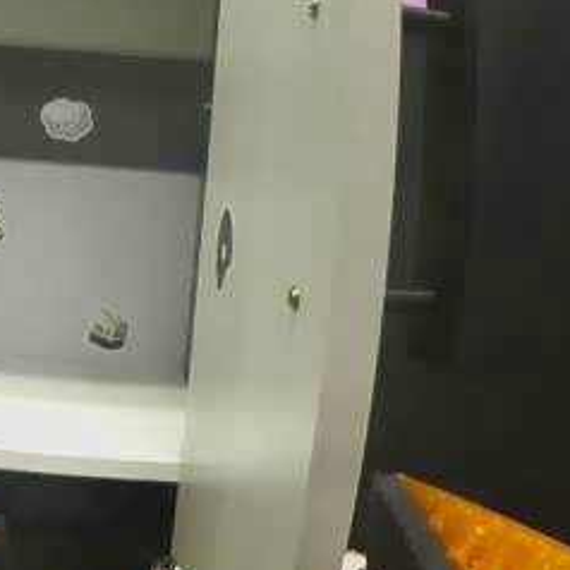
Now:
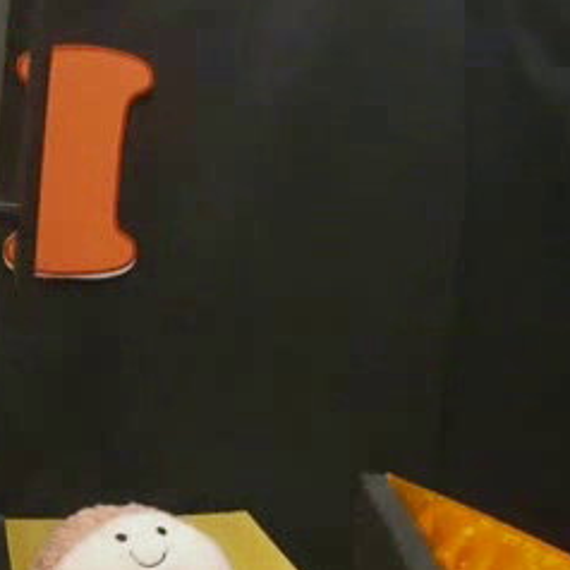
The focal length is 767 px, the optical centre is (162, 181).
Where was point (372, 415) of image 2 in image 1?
[546, 460]
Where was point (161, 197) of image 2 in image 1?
hidden
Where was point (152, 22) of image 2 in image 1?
hidden
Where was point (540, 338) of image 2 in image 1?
out of view
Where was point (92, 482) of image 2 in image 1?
hidden
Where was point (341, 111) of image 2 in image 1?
[524, 160]
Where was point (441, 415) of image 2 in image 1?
out of view
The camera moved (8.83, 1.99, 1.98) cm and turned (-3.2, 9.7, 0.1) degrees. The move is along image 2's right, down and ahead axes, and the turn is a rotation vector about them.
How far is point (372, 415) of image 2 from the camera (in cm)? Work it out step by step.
Same point in image 1: (546, 460)
Lens distortion: too large to triangulate
Depth: about 107.0 cm
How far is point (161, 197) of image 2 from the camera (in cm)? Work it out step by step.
Same point in image 1: hidden, so can't triangulate
Depth: about 101.1 cm
